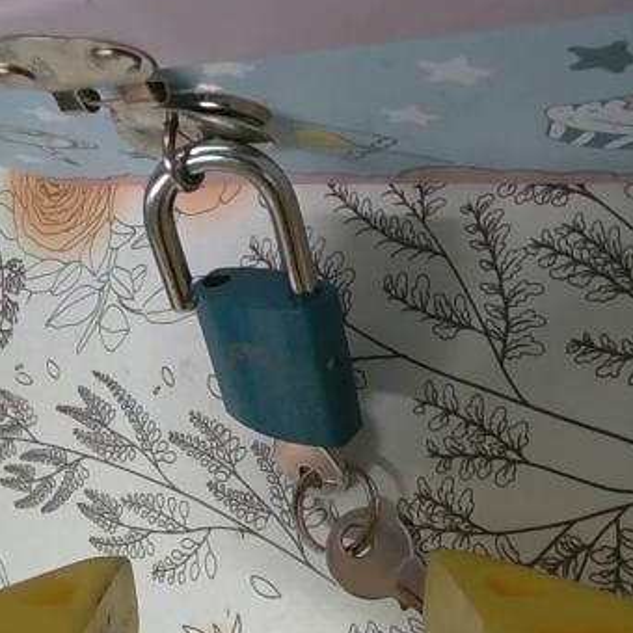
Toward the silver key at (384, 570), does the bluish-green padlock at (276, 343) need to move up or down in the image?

down

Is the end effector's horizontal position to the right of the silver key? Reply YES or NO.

NO

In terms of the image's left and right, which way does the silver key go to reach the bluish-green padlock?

left

